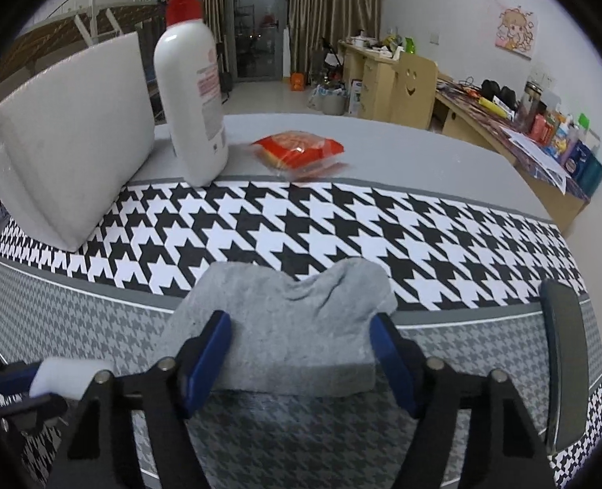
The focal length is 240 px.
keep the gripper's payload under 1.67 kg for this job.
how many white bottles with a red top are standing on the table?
there's just one.
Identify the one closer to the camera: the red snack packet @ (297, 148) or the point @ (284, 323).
The point @ (284, 323) is nearer the lens.
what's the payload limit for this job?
the payload has to stay under 1.67 kg.
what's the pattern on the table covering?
it's mostly a houndstooth check, in black and white with greyer bands.
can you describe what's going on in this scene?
a gripper with two dark fingers and blue pads is reaching over a table, with a piece of grey fabric lying between the fingers. a white bottle, a shiny packet and a few other items sit around it. behind the table there's a room with a cluttered desk and a chair.
